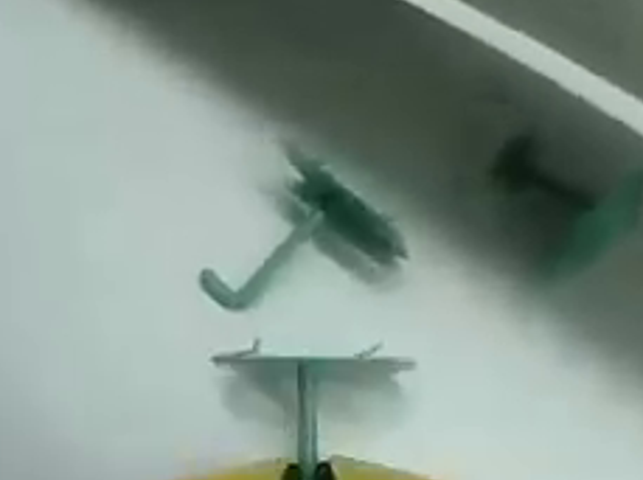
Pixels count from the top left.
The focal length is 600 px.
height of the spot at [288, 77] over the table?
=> 0.0 cm.
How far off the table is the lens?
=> 13.6 cm.
